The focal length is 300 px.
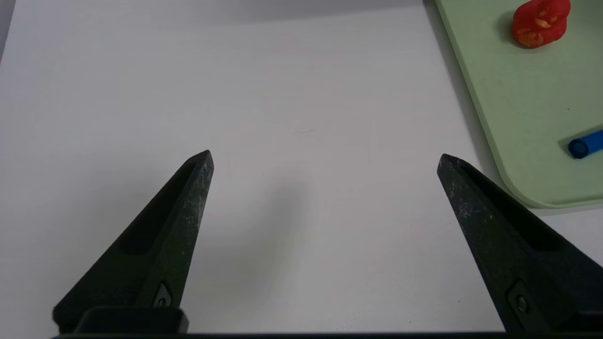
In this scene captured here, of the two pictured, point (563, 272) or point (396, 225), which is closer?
point (563, 272)

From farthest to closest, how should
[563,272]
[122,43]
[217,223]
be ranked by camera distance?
1. [122,43]
2. [217,223]
3. [563,272]

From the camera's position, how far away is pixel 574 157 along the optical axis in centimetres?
25.3

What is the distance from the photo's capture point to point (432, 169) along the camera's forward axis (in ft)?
0.823

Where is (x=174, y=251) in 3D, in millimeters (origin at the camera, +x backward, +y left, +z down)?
(-83, 35, 22)

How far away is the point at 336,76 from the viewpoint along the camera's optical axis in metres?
0.282

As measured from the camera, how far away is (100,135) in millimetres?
260

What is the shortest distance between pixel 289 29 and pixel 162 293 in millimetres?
285

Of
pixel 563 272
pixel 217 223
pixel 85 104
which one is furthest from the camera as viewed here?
pixel 85 104

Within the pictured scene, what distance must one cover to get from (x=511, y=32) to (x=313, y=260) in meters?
0.295

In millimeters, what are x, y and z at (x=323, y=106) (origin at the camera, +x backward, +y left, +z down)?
(-271, -20, -58)

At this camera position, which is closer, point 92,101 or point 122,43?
point 92,101

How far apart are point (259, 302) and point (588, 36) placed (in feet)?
1.291

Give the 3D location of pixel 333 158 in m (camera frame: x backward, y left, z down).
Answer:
(-0.253, -0.027, -0.011)

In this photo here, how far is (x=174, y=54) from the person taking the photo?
0.290 metres

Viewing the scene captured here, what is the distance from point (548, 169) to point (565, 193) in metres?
0.022

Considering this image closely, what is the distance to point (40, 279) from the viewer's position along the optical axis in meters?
0.220

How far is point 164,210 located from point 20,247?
22.8 centimetres

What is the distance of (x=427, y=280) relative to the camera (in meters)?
0.221

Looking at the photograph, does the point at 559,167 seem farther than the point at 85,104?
No

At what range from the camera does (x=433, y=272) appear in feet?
0.730

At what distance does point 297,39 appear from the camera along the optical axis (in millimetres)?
297

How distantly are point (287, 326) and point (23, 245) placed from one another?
208mm
